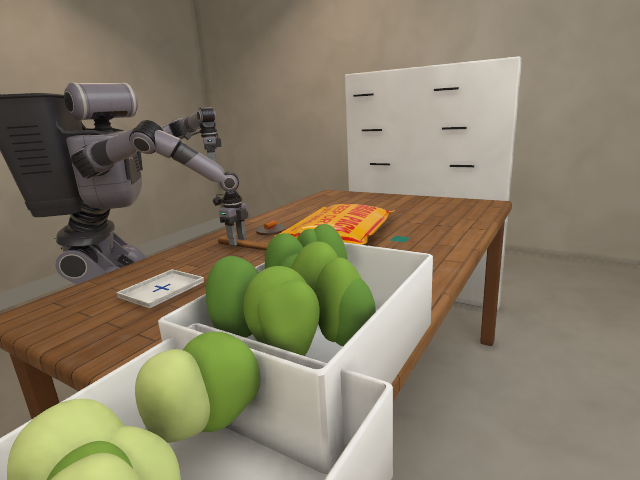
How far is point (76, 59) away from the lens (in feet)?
10.814

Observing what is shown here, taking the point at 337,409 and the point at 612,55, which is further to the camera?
the point at 612,55

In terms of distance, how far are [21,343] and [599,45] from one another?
334.3 cm

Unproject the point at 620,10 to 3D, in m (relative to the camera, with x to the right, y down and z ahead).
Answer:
(1.856, -1.417, 2.525)

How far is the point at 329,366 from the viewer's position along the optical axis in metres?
0.492

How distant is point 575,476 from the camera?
1.315m

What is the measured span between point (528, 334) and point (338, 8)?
291.8 cm

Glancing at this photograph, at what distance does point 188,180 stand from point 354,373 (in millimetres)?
4232

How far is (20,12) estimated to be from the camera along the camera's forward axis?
9.640 ft

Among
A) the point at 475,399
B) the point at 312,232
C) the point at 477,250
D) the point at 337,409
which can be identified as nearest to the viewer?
the point at 337,409

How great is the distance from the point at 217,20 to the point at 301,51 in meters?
1.059

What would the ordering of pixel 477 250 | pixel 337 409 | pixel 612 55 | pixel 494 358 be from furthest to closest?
pixel 612 55 → pixel 494 358 → pixel 477 250 → pixel 337 409

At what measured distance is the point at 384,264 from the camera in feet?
2.902

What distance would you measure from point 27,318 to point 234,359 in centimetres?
81.0

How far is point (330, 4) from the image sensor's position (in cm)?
345.8

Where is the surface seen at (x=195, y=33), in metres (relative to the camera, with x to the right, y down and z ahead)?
(-1.296, -2.149, 4.255)

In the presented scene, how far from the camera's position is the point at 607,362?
6.087ft

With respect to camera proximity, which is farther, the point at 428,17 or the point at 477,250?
the point at 428,17

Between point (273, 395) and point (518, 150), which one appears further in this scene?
point (518, 150)

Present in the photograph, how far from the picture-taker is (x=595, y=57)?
2654mm

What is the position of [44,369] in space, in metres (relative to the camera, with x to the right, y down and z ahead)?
(-0.573, 0.269, 0.850)

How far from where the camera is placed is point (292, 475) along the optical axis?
52.6 cm

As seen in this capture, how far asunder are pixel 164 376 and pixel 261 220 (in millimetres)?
1357
